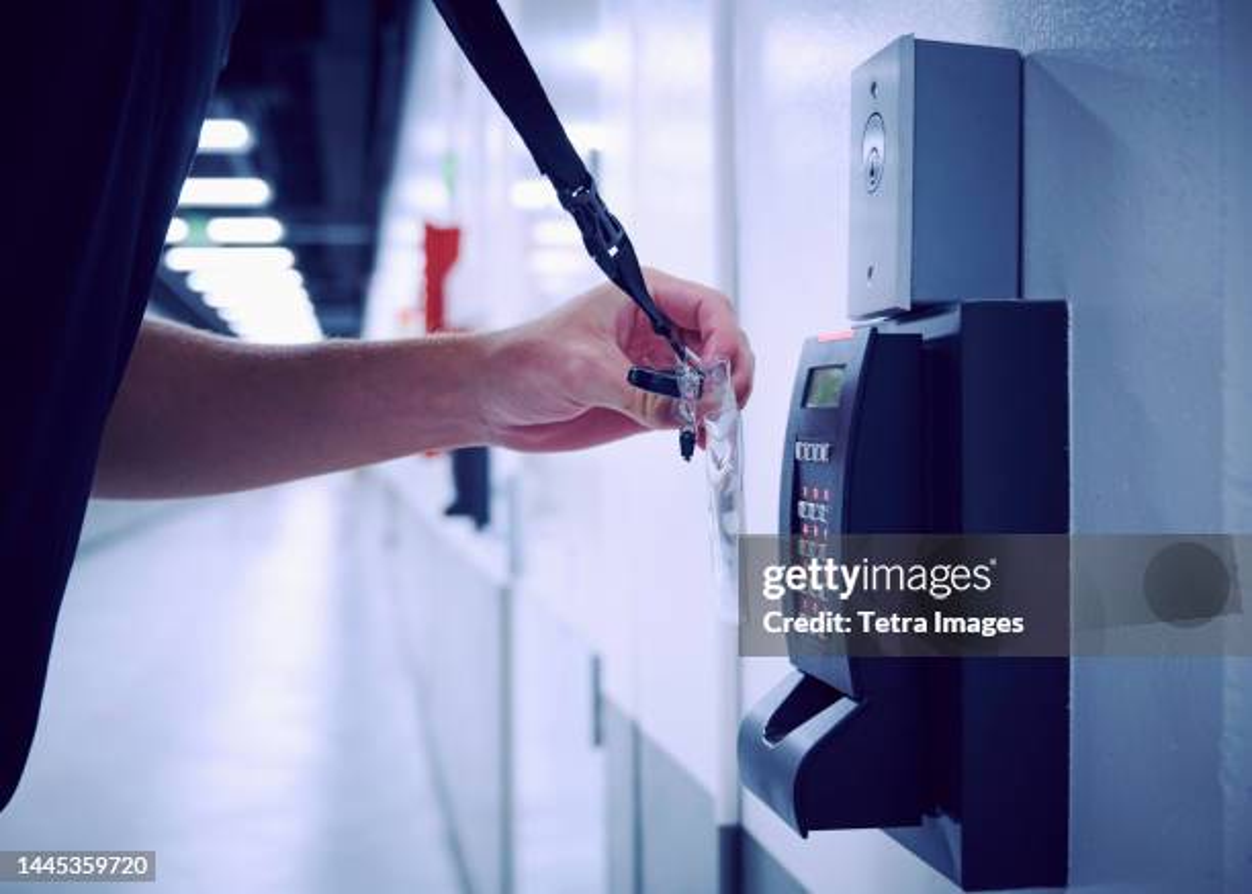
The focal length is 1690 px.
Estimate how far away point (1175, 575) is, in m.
0.851
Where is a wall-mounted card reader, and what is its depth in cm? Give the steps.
Position in the image: (821, 502)
Opposite edges: (833, 825), (862, 330)
Apparent size = √((862 - 833)² + (825 - 330)²) = 496 px
Actual size ≈ 27.9 cm
Distance = focal length · actual size / apparent size = 1690 · 27.9 / 496 = 95.1 cm
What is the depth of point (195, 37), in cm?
111.4
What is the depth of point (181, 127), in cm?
112.4
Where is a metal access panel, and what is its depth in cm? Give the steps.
Position in the image: (933, 176)
Opposite edges: (923, 303), (946, 43)
Apparent size = √((946 - 923)² + (303 - 43)²) = 261 px
Actual size ≈ 14.6 cm
Distance = focal length · actual size / apparent size = 1690 · 14.6 / 261 = 94.5 cm
